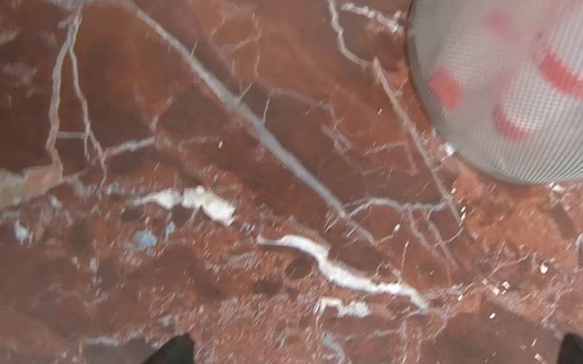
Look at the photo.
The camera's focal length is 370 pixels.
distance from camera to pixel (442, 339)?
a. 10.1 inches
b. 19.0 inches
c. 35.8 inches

a.

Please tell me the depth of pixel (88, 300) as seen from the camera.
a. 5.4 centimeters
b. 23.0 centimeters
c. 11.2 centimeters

b.

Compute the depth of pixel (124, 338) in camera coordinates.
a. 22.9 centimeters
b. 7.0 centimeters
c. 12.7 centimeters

a.

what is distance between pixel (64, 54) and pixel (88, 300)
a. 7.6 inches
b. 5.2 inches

b.

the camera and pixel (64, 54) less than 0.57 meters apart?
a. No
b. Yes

b.

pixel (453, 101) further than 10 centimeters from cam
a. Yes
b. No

a.

